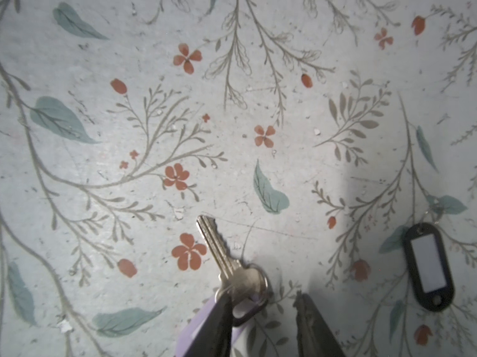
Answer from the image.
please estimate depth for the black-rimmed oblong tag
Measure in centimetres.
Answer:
12.2
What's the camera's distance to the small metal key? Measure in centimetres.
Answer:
10.7
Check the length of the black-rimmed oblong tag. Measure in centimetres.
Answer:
4.9
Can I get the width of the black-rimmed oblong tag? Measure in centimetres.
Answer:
2.3
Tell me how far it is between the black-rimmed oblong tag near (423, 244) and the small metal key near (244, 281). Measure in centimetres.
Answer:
10.3
